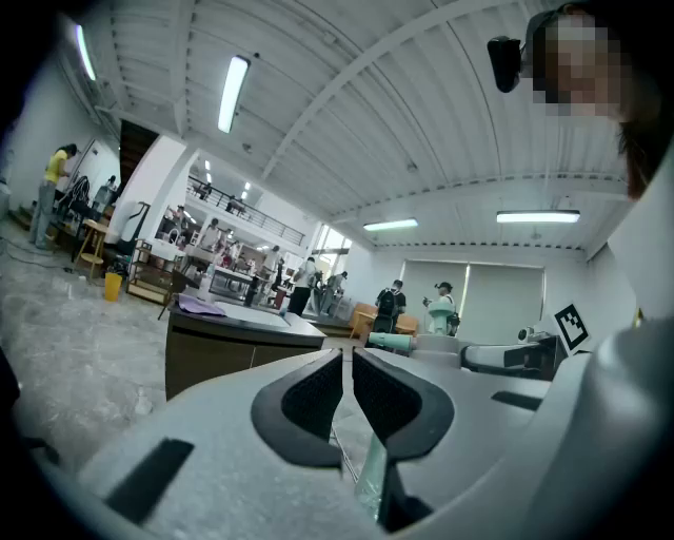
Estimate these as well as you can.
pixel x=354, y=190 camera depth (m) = 2.8
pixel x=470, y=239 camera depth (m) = 2.9
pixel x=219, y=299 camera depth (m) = 0.9
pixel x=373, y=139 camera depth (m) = 1.6
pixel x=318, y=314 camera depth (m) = 4.2
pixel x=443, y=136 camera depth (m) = 1.2
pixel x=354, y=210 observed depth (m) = 3.4
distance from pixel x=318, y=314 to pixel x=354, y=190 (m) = 3.2
